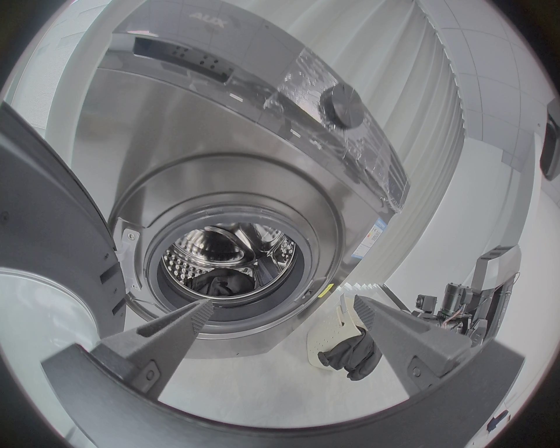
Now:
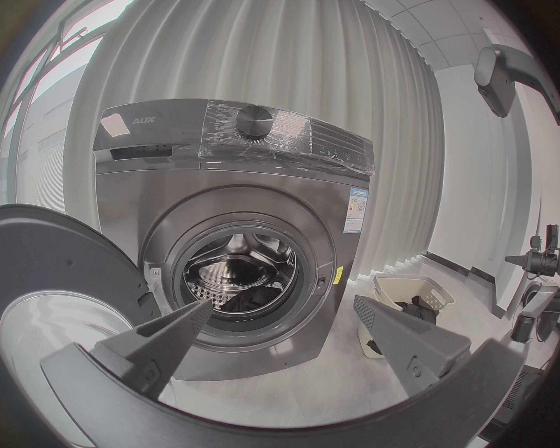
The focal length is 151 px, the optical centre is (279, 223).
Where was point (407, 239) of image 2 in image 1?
[372, 267]
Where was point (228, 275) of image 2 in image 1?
[202, 245]
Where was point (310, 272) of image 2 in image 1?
[305, 281]
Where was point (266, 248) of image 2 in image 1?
[254, 231]
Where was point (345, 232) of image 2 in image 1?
[352, 255]
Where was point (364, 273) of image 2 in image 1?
hidden
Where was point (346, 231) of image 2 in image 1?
[354, 254]
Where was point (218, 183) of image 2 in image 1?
[268, 154]
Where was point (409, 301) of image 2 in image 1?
[359, 325]
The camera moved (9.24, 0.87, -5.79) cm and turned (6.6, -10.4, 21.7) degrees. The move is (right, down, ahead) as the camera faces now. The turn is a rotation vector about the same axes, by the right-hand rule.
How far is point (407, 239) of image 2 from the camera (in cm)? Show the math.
Match in image 1: (372, 267)
Lens distortion: too large to triangulate
Depth by eye ≈ 130.6 cm
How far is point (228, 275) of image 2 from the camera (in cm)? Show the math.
Match in image 1: (202, 245)
Lens distortion: too large to triangulate
Depth by eye ≈ 64.3 cm
